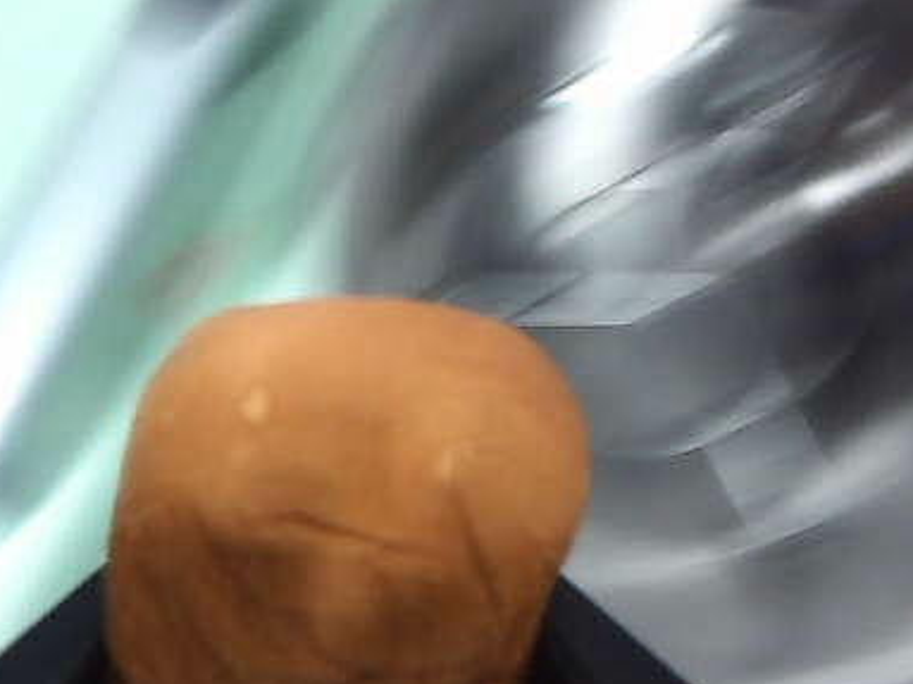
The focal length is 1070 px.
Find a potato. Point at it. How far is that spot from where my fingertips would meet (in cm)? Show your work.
Where the fingertips would meet: pixel (316, 591), depth ≈ 12.3 cm
Potato: pixel (342, 577), depth ≈ 9.2 cm
Forward = object depth - fingertip depth = 9.2 - 12.3 = -3.1 cm
Right of the fingertips ≈ 0.2 cm
Down from the fingertips ≈ -0.9 cm
Straight-line distance = sqrt(forward^2 + right^2 + down^2) = sqrt((-3.1)^2 + 0.2^2 + (-0.9)^2) = 3.2 cm
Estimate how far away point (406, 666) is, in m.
0.094
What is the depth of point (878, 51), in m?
0.195
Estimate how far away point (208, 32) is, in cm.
19.6
